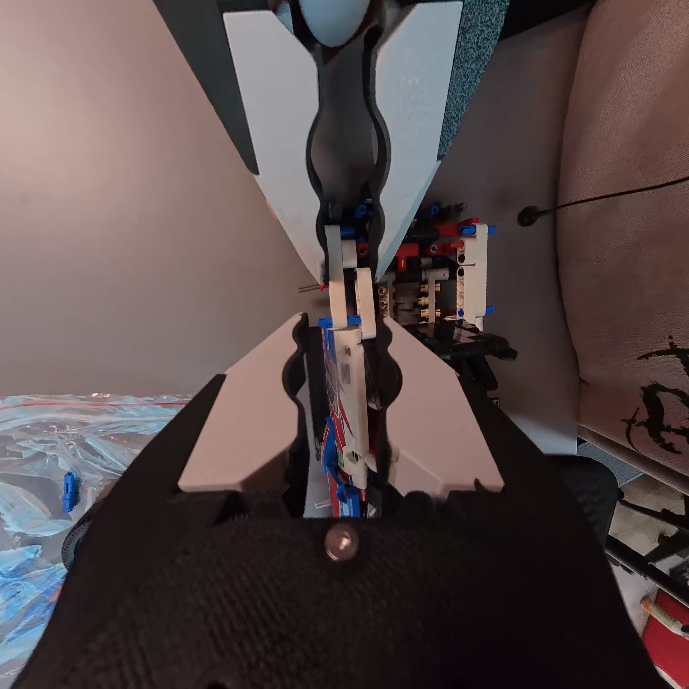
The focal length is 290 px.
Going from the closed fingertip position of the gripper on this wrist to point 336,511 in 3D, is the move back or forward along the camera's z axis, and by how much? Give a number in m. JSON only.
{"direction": "forward", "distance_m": 0.038}

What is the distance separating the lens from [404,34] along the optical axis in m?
0.086

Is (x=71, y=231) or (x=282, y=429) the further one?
(x=71, y=231)

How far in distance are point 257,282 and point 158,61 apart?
12.3 centimetres

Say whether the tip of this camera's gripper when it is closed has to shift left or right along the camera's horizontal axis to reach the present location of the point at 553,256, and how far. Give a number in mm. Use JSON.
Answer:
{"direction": "right", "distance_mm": 179}

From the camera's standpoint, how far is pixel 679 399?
0.654 feet

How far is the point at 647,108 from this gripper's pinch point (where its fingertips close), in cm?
22.7

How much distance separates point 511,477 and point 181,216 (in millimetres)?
198

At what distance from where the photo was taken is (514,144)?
220mm

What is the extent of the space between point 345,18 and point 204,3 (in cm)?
4.8

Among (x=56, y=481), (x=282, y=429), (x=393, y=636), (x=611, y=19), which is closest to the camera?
(x=393, y=636)

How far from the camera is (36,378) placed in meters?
0.161

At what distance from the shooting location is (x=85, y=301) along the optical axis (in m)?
0.162

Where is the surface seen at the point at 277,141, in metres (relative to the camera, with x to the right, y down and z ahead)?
(-0.023, -0.071, 0.101)

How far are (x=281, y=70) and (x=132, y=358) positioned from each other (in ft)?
0.541

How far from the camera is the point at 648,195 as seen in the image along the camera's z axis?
0.597ft

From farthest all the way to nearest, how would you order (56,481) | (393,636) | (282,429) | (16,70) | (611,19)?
(611,19) → (56,481) → (16,70) → (282,429) → (393,636)

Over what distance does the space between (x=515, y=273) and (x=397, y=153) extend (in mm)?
179

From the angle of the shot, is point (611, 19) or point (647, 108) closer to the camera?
point (647, 108)

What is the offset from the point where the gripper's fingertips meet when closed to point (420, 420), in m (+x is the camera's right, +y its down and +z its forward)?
(0.021, 0.035, -0.074)

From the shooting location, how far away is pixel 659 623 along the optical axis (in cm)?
164.5

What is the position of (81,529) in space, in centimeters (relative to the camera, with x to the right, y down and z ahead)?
(-14.4, 10.1, 15.9)

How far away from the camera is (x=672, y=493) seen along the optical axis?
1478mm

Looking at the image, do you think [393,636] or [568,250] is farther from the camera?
[568,250]

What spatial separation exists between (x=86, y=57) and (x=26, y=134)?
4.9cm

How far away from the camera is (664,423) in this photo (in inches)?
8.32

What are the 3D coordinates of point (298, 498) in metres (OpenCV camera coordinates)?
(-0.034, 0.113, 0.213)
